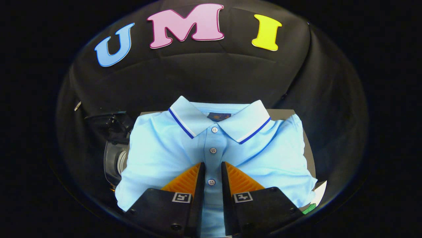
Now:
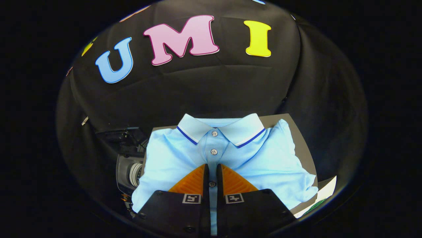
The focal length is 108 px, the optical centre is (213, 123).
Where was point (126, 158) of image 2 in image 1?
[114, 145]
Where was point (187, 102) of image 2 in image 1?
[183, 88]
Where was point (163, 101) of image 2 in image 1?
[157, 86]
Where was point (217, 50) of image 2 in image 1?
[222, 37]
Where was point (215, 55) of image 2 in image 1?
[219, 42]
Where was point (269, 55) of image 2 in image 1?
[275, 49]
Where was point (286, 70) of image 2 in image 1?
[290, 66]
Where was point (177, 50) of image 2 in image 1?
[179, 34]
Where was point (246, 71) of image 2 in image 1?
[249, 61]
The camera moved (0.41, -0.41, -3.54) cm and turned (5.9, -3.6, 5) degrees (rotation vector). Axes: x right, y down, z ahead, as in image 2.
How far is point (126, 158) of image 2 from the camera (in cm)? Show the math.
In image 1: (114, 145)
Lens distortion: too large to triangulate
Estimated depth ~ 42.0 cm
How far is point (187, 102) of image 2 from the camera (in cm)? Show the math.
In image 1: (183, 88)
Lens distortion: too large to triangulate
Estimated depth ~ 62.1 cm
